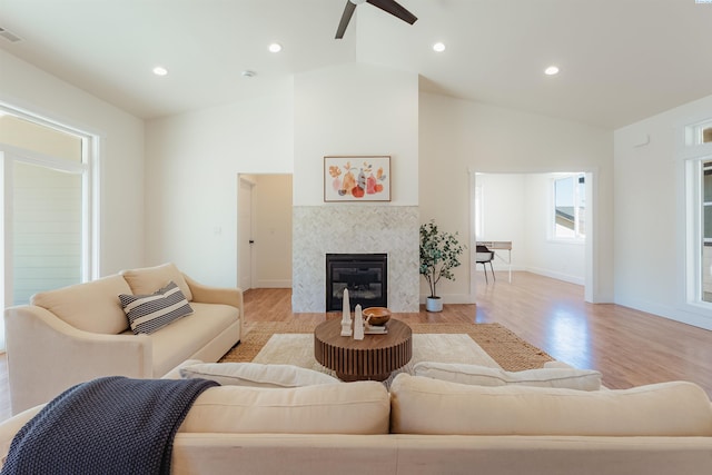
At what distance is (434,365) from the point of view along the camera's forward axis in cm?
103

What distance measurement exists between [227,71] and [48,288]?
3.28m

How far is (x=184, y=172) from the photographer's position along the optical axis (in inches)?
190

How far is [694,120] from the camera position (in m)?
3.63

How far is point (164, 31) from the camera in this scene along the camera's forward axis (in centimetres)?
304

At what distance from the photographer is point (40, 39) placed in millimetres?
2820

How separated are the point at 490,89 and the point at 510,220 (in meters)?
4.80

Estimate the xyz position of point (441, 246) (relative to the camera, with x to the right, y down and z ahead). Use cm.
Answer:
(130, 14, 471)

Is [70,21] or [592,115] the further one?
[592,115]

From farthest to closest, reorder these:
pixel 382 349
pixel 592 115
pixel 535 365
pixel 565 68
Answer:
1. pixel 592 115
2. pixel 565 68
3. pixel 535 365
4. pixel 382 349

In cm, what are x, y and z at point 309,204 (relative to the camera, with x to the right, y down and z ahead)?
(-64, -46, 429)

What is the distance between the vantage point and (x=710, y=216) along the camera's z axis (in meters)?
3.65

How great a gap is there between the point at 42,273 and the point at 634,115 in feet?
24.8

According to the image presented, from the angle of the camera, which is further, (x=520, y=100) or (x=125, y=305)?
(x=520, y=100)

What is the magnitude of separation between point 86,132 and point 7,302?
2.09 metres

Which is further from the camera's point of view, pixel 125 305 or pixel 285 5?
pixel 285 5

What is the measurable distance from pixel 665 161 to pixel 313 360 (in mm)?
5015

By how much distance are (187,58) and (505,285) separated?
6.42 metres

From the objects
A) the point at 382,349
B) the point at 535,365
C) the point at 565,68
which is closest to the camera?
the point at 382,349

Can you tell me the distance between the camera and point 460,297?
15.7ft

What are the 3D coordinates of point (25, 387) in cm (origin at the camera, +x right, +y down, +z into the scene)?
(-190, 86, 177)

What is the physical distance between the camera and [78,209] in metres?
3.88

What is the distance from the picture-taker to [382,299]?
4273mm
